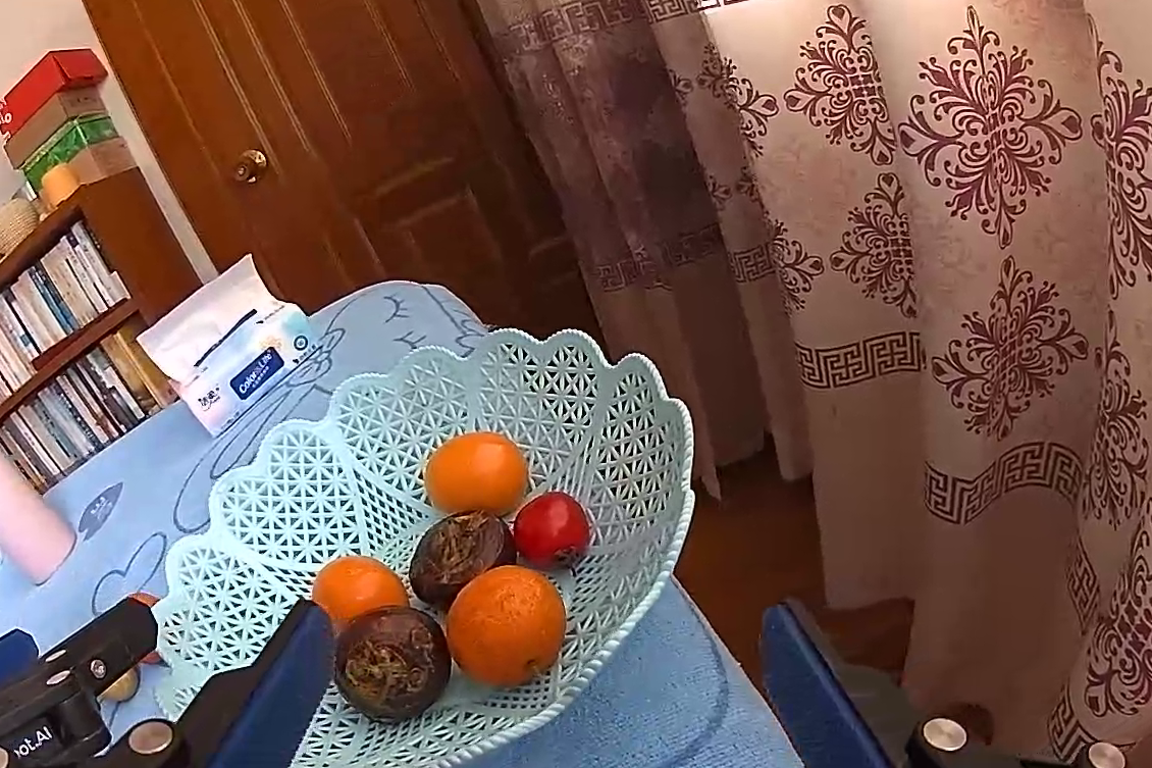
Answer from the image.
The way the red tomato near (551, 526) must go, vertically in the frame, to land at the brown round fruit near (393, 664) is down.
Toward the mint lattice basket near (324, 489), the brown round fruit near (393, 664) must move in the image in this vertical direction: up.
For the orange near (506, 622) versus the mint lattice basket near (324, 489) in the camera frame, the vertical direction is down.
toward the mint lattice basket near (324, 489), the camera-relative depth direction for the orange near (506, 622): farther
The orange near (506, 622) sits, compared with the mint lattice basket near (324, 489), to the right in the photo.
